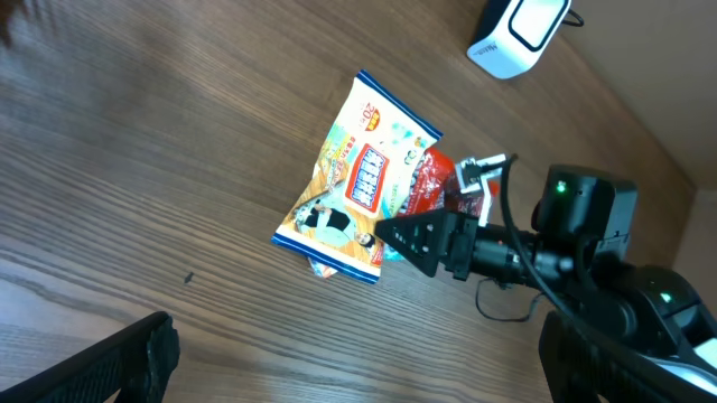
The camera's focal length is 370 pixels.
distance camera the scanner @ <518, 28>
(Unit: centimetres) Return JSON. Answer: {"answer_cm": 47.2}
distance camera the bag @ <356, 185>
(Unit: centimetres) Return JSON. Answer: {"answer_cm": 42.0}
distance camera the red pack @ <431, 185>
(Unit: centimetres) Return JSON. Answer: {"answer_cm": 48.3}
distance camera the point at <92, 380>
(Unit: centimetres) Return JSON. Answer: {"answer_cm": 6.7}
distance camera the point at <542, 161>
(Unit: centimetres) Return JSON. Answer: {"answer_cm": 61.6}
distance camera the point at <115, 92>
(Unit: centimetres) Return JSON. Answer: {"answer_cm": 34.0}
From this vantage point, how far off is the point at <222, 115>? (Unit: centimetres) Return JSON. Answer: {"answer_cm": 38.5}
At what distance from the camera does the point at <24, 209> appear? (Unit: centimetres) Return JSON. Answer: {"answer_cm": 32.0}
